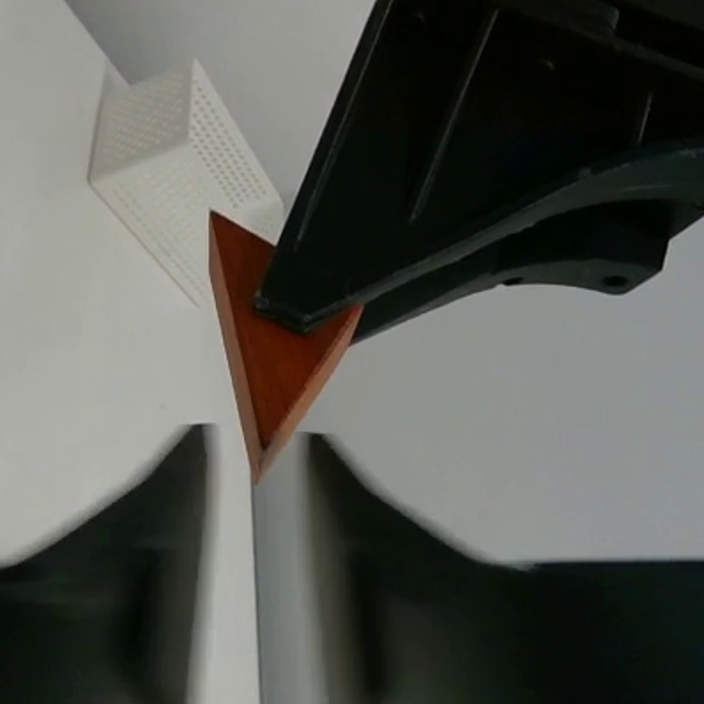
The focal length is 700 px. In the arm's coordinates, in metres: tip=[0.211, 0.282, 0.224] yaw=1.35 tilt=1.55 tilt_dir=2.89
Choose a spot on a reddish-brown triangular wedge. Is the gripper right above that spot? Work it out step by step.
Reddish-brown triangular wedge: pixel (280, 368)
Going straight down, the gripper lands at: (251, 456)
Offset right in the picture ≈ -0.013 m (measured in the arm's xy plane; from this camera angle, the point appears right of the landing spot)
Offset up in the picture ≈ 0.010 m
Picture right, in the arm's axes = (cos(yaw), sin(yaw)) = (cos(1.35), sin(1.35)) = (0.219, 0.976)
Picture up, in the arm's axes = (-sin(yaw), cos(yaw)) = (-0.976, 0.219)
Move = offset right × picture right + offset up × picture up = -0.013 × (0.219, 0.976) + 0.010 × (-0.976, 0.219) = (-0.013, -0.010) m
New position = tip + move = (0.211, 0.282) + (-0.013, -0.010) = (0.198, 0.272) m
Distance to move = √((-0.013)² + (-0.010)²) = 0.016 m
Lined up (within 0.02 m)? 0.016 < 0.02, so yes
